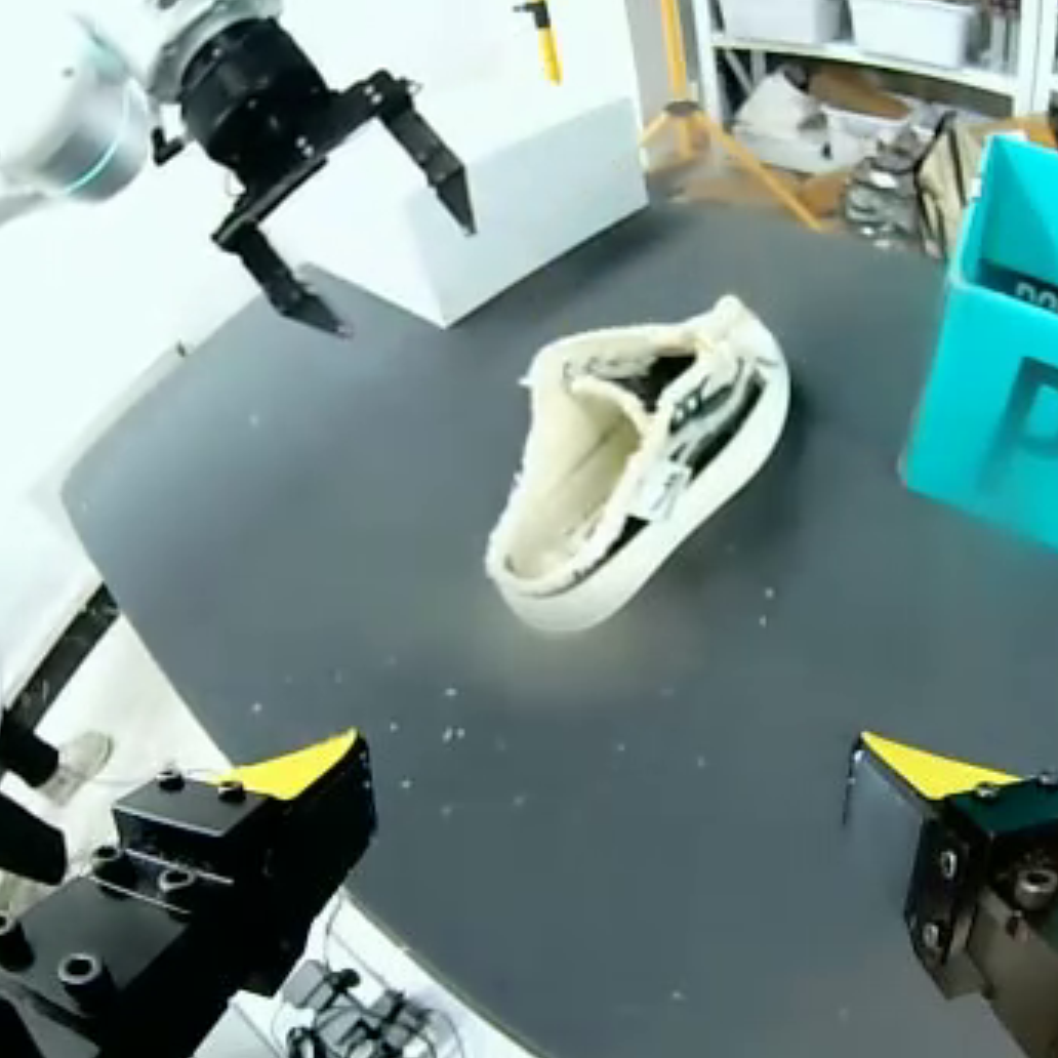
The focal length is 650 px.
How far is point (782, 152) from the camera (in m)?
2.211
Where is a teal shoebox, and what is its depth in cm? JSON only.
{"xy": [1038, 453], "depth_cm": 30.6}
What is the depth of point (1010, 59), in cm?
143.2
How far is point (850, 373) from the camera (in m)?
0.463
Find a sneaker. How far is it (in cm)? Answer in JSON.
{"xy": [656, 419], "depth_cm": 32.9}
